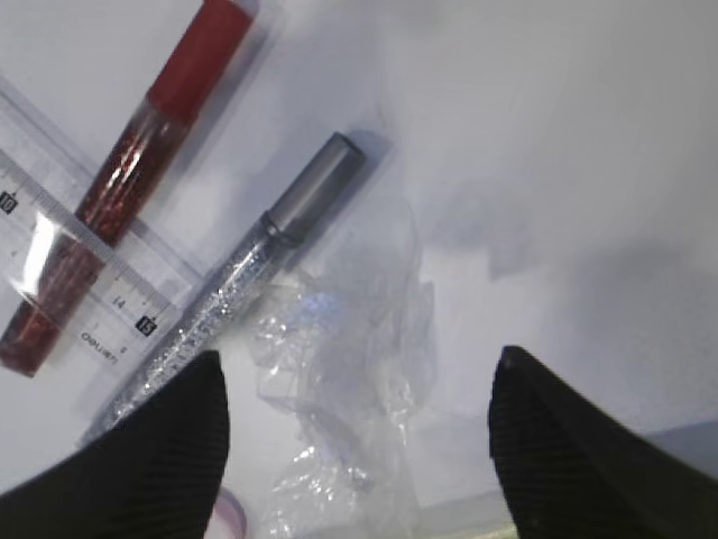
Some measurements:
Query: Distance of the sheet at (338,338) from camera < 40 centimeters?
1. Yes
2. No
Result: 1. Yes
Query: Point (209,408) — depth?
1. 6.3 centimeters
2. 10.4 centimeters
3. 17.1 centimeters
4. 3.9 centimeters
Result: 2. 10.4 centimeters
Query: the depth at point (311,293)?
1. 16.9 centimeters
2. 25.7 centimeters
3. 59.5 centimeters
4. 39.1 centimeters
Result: 1. 16.9 centimeters
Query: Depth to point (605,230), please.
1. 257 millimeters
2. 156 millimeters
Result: 2. 156 millimeters
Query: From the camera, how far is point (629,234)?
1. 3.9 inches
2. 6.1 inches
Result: 2. 6.1 inches
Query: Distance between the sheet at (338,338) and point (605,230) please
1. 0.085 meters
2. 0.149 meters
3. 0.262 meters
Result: 1. 0.085 meters
